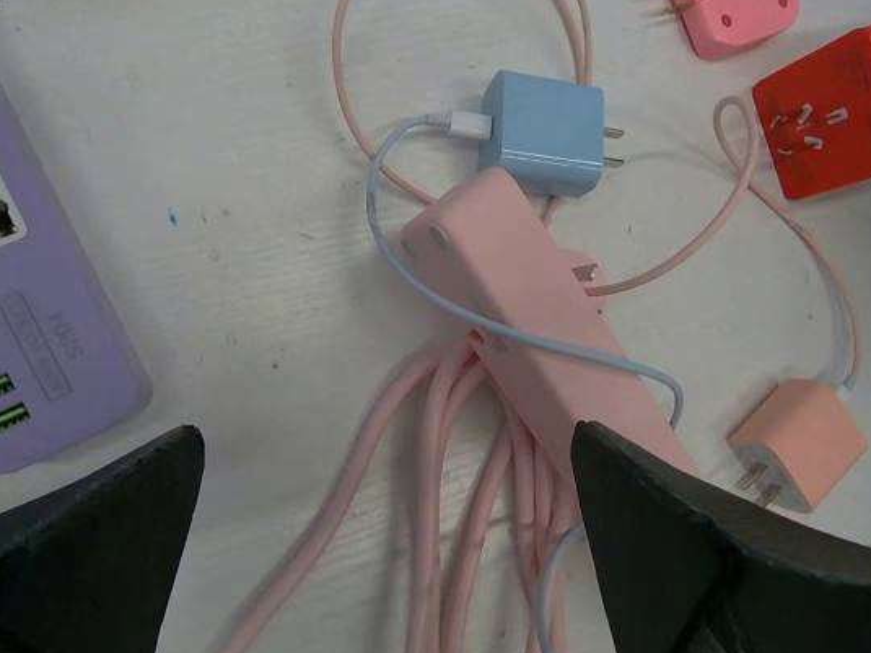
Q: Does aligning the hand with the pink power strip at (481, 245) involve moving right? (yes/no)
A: Yes
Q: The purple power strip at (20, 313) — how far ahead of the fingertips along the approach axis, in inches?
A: Around 1.7 inches
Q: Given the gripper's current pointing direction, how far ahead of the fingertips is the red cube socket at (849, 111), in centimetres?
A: Around 15.9 centimetres
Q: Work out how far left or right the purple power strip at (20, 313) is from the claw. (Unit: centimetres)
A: Left 10.8 centimetres
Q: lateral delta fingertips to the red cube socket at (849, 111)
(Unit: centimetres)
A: Right 18.6 centimetres
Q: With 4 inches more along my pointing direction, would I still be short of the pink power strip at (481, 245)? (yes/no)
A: No
